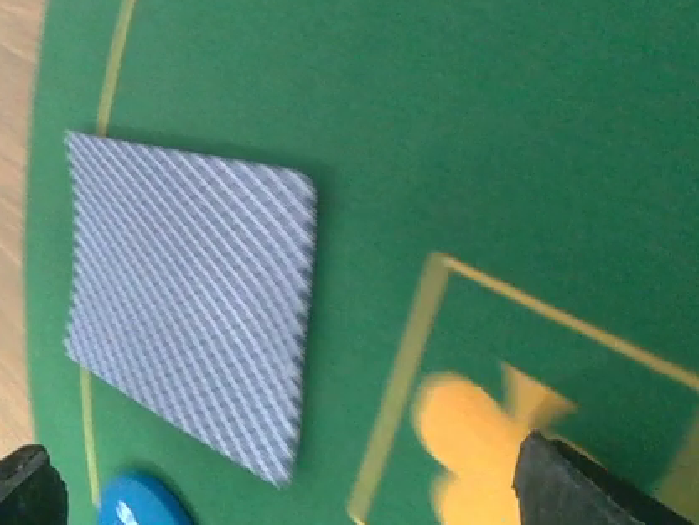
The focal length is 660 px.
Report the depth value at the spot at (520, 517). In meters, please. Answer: about 0.102 meters
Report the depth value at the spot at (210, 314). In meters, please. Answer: about 0.137 meters
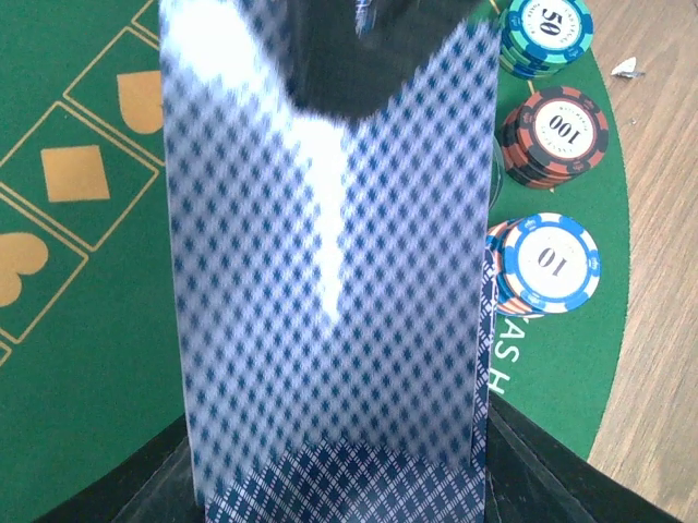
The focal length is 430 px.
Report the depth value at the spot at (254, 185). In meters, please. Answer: about 0.072 meters
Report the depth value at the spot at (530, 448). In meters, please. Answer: about 0.070 meters
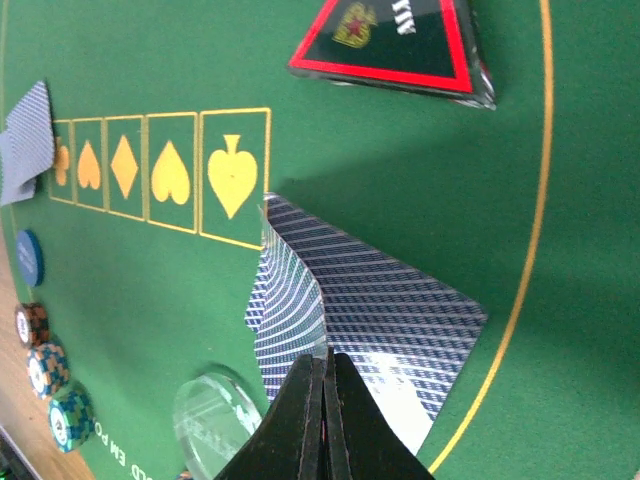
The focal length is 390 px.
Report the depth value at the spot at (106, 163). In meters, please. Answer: about 0.230 meters
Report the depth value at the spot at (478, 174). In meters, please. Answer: about 0.106 meters
